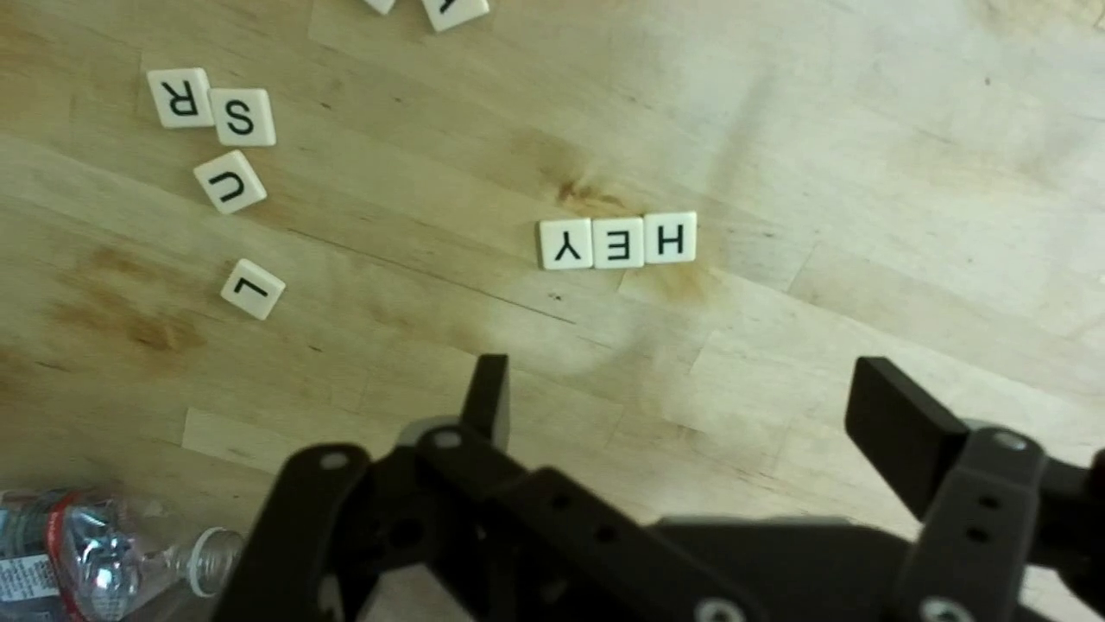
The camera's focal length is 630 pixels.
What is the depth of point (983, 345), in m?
0.25
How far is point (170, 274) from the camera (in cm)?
24.6
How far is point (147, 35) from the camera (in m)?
0.21
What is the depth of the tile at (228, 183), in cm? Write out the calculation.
Real size: about 2.0 cm
Edge pixels: (207, 194), (254, 171)
Size in the image = sqrt((254 - 207)^2 + (194 - 171)^2) = 52 px
Distance from the camera = focal length * real size / size in the image = 630 * 2.0 / 52 = 24.2 cm
